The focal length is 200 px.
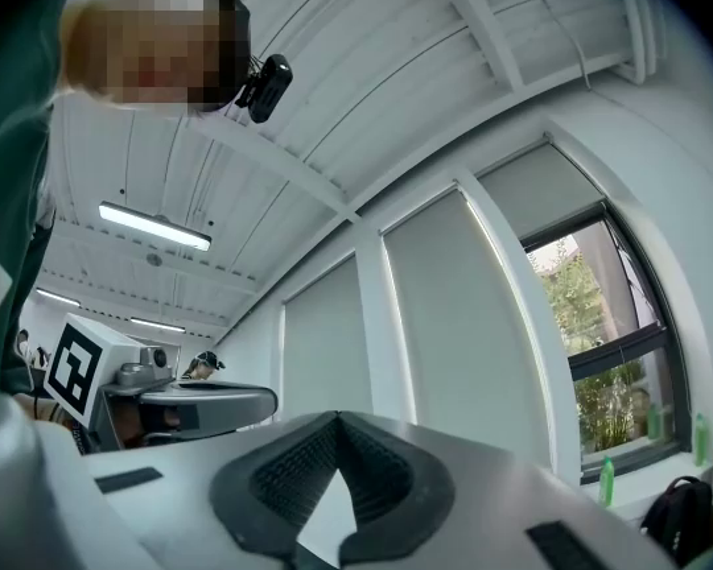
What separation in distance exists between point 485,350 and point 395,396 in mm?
550

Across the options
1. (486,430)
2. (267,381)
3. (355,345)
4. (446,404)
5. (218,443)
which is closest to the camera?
(218,443)

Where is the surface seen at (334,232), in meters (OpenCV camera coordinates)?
(-0.219, -0.537, 2.031)

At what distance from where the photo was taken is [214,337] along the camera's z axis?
4.016 meters

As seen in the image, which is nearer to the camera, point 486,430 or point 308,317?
point 486,430

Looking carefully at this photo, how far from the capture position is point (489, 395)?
81.9cm

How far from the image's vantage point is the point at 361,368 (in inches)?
55.01

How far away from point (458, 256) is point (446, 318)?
399 millimetres

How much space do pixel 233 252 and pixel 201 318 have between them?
2.008 meters

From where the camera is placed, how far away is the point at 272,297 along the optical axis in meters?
2.546

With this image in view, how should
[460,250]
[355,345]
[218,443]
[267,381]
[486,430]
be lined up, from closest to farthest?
1. [218,443]
2. [486,430]
3. [460,250]
4. [355,345]
5. [267,381]

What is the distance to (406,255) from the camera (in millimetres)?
1498

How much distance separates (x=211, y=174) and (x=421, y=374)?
211.9cm

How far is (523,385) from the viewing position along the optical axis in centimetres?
72.3

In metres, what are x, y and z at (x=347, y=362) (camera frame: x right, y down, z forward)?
(-0.065, 0.608, 1.497)

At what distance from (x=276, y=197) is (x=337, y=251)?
0.733 metres

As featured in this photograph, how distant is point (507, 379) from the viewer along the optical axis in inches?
30.99

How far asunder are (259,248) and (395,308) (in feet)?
5.382

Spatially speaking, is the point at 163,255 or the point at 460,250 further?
the point at 163,255

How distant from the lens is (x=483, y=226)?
3.552ft

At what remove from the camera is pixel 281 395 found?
1.916m

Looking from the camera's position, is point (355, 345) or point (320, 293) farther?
point (320, 293)

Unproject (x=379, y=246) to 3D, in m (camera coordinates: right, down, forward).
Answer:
(0.185, -0.312, 1.595)
